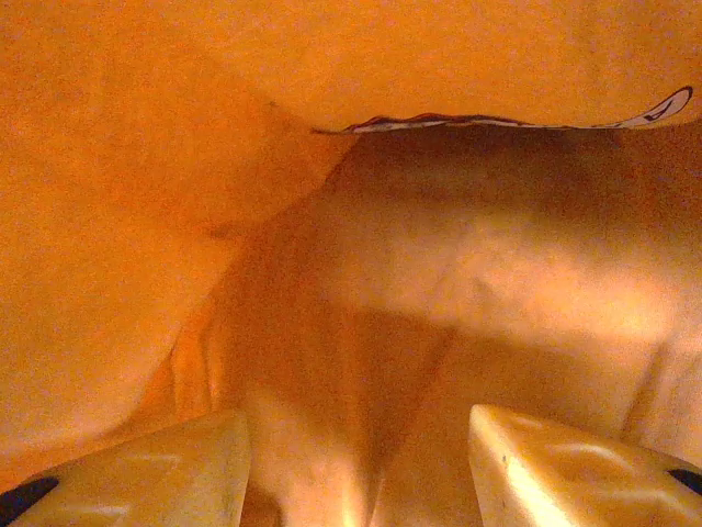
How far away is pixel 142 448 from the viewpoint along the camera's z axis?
0.073 meters

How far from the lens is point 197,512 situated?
66 millimetres

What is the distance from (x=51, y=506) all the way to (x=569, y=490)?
7.1 centimetres

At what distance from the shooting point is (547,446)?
71mm

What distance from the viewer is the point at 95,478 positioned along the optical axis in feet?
0.213

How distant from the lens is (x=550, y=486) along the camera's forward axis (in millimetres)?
60

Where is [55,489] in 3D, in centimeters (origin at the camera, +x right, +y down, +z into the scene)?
(-4.3, 3.3, 6.2)

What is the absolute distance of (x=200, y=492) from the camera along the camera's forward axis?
0.066 meters

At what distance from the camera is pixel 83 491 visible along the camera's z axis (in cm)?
6.1

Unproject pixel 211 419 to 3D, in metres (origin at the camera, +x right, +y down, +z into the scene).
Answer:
(-0.028, 0.031, 0.083)

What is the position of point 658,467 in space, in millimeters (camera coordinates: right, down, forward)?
(46, 31, 64)

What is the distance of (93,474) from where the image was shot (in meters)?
0.065

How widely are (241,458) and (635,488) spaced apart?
2.78 inches

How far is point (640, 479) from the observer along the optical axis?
0.061 meters

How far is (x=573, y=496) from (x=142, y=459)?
0.067m
